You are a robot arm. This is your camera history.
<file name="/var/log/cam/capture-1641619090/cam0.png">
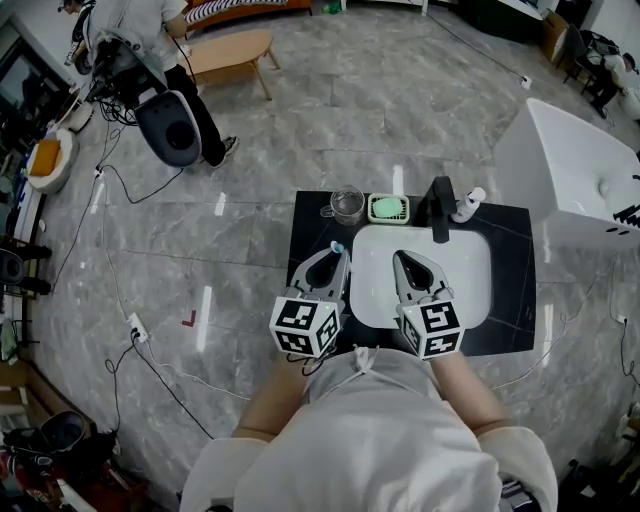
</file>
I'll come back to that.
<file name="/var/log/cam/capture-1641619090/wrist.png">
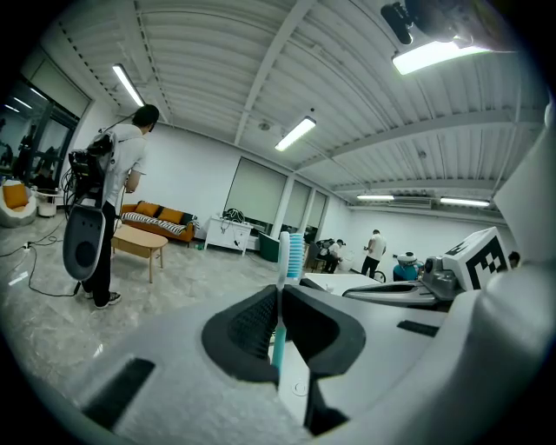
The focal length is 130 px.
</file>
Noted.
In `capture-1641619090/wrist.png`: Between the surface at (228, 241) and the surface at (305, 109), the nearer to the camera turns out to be the surface at (305, 109).
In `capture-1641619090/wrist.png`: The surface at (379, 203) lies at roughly 13.6 ft from the camera.
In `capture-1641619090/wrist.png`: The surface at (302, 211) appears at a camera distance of 14.6 ft.
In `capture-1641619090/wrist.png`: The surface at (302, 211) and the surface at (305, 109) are 10.4 ft apart.
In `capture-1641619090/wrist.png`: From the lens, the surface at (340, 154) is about 7.6 ft away.
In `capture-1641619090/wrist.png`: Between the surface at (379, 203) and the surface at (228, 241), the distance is 17.0 ft.
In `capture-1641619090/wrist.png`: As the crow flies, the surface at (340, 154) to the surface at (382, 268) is 13.1 ft.
